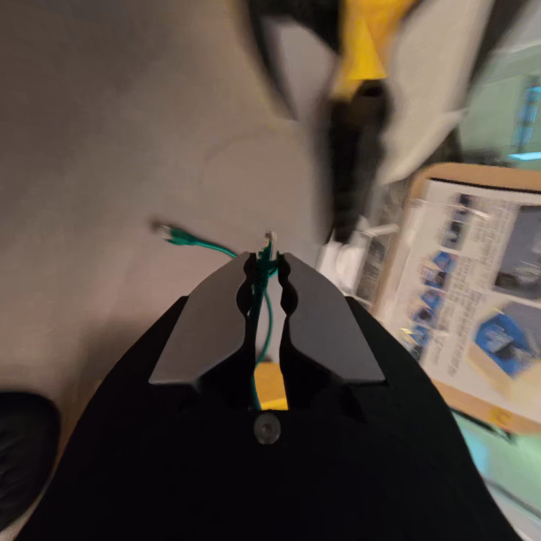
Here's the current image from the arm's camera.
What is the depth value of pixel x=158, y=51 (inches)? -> 7.8 in.
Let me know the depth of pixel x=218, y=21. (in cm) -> 22.7 cm.
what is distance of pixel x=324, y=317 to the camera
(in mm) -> 84 mm.
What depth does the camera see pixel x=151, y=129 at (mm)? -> 209 mm.
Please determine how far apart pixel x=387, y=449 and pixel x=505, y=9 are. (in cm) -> 12.9 cm.
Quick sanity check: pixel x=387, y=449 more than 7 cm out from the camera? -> No.
